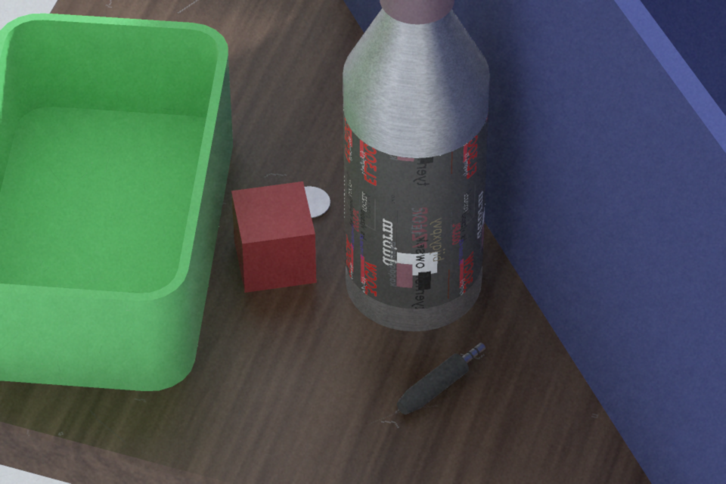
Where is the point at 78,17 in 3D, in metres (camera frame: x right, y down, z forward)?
(-0.129, -0.102, 1.315)

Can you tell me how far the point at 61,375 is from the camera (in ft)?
4.071

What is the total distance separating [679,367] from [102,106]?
1.128ft

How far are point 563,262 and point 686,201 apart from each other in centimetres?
15.4

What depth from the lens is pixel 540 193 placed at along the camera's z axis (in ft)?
4.027

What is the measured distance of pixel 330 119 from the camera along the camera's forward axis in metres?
1.353

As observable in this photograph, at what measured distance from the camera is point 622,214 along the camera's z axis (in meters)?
1.145

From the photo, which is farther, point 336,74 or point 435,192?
point 336,74

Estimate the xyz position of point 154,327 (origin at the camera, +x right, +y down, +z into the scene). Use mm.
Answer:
(-87, 36, 1213)

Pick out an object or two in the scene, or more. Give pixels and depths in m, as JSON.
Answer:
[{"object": "block", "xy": [274, 237], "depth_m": 1.260}, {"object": "bin", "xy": [108, 197], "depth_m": 1.316}]

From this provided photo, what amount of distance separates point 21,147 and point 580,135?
0.987 feet

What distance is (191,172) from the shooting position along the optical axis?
4.352ft

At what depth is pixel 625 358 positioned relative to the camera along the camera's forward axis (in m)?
1.192

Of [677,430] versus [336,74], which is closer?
[677,430]

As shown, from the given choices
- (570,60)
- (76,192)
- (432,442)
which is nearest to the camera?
(570,60)

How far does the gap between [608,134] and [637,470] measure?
0.525 ft

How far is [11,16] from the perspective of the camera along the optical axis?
250.3cm

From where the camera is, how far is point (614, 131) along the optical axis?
1.126m
